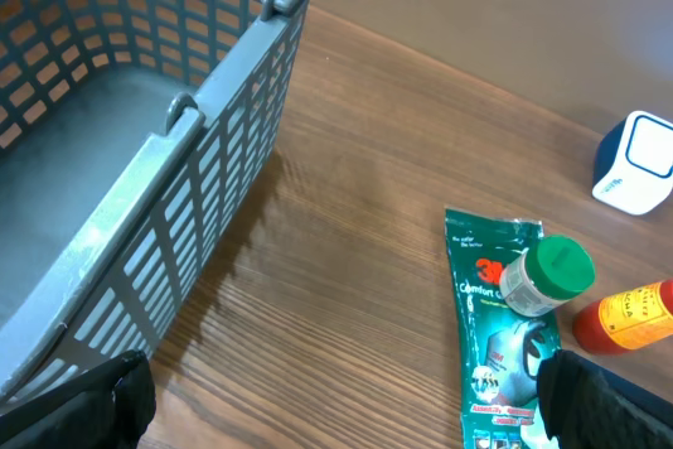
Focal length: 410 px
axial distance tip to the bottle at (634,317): 261 millimetres
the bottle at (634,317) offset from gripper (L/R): Right 287 millimetres
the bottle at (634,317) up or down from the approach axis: Down
